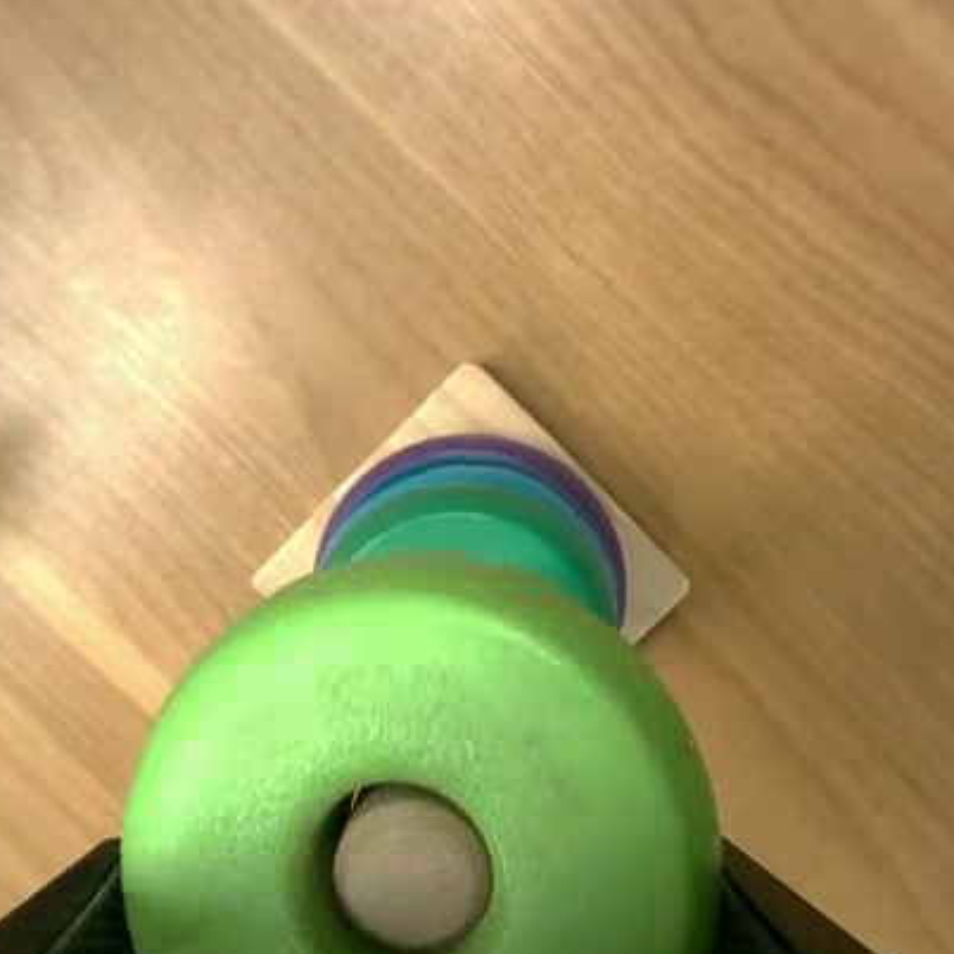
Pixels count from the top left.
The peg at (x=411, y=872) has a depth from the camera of 83 millimeters.
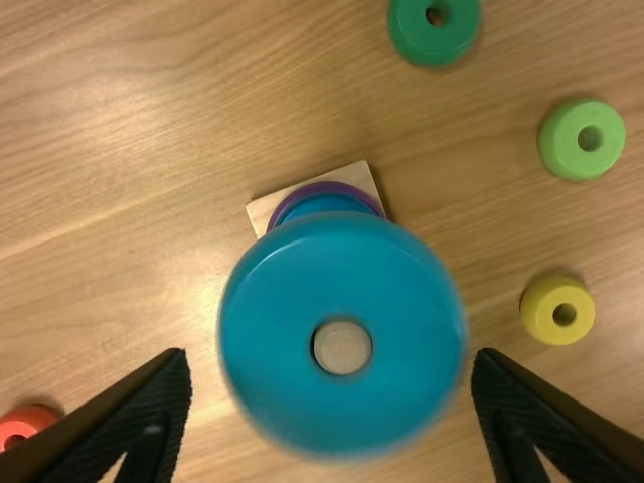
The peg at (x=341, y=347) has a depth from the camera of 99 millimeters.
